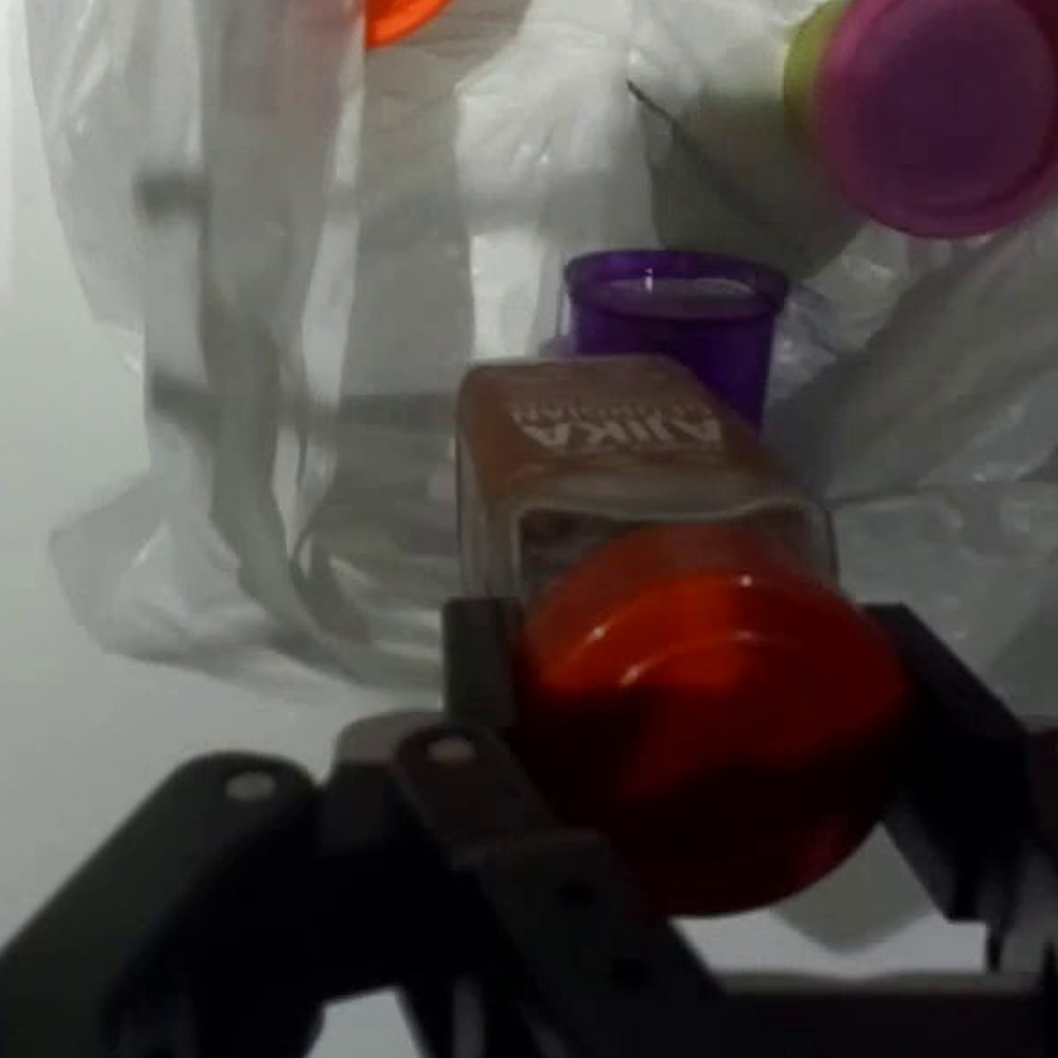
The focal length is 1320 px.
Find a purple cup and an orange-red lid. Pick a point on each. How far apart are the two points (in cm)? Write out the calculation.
Purple cup: at (665, 303), depth ≈ 26.2 cm
Orange-red lid: at (714, 687), depth ≈ 14.3 cm
Gap in the image plane ≈ 6.1 cm
Depth gap = 26.2 - 14.3 = 11.9 cm
Straight-line distance = √(gap in the image plane² + depth gap²) = √(6.1² + 11.9²) = 13.4 cm
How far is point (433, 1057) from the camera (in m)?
0.115
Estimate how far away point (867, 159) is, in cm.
24.0
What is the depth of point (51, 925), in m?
0.099
